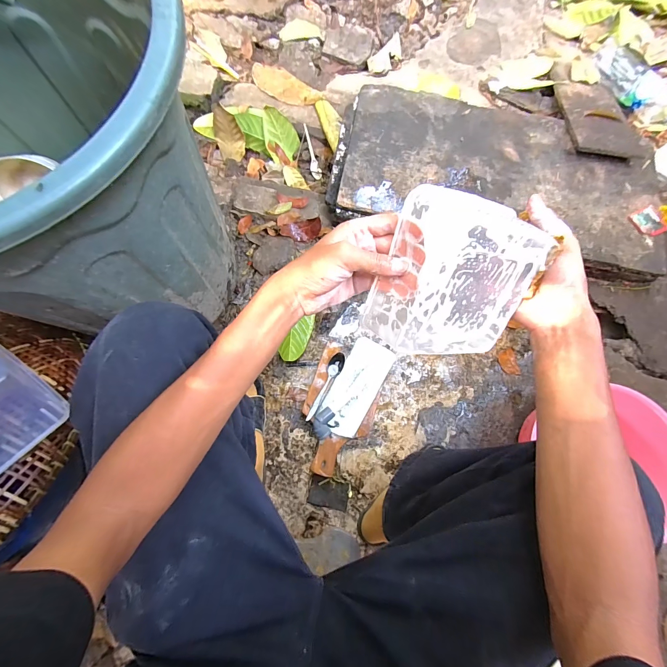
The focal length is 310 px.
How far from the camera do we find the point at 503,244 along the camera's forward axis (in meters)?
0.27

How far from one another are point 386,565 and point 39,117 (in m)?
0.92

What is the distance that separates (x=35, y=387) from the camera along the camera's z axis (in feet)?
1.46

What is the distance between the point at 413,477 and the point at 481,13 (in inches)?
63.82

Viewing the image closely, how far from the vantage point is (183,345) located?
0.31 meters

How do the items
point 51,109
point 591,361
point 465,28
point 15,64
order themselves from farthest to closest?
1. point 465,28
2. point 51,109
3. point 15,64
4. point 591,361

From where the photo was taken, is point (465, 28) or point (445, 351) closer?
point (445, 351)

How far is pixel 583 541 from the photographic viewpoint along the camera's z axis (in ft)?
0.82

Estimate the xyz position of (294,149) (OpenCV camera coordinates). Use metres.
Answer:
(-0.127, -0.593, 1.016)

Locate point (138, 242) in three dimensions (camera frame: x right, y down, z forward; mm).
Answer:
(-246, -115, 398)

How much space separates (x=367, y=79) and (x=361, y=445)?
3.780 ft

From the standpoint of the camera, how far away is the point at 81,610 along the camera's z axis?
0.552 ft

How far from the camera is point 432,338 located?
0.32 meters

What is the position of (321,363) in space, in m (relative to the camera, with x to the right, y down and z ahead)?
(-0.028, 0.073, 0.768)

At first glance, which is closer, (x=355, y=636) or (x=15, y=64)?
(x=355, y=636)

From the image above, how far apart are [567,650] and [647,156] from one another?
4.084 ft

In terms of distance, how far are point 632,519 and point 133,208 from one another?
1.805 ft

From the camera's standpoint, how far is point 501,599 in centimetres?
29.8

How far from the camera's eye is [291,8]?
3.630 feet

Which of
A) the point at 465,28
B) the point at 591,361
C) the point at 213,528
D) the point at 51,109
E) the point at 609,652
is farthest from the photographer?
the point at 465,28

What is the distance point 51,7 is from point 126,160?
417 mm

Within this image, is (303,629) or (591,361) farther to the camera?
(303,629)

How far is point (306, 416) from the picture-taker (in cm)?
72.9
